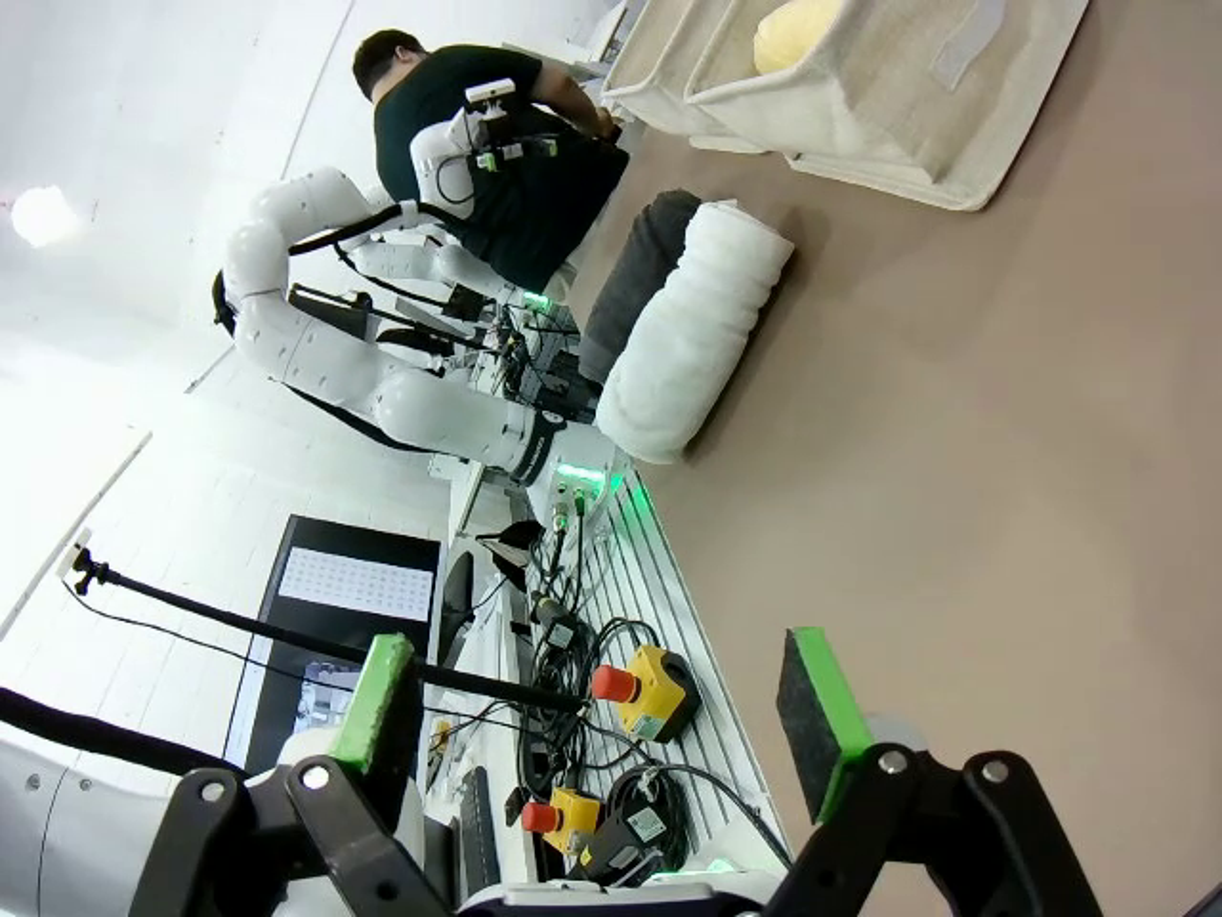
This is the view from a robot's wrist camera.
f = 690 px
- the white roll at column 673, row 371 real width: 8.2 centimetres
- the white roll at column 673, row 371 length estimate: 20.6 centimetres
- the white roll at column 673, row 371 distance to camera: 51.9 centimetres
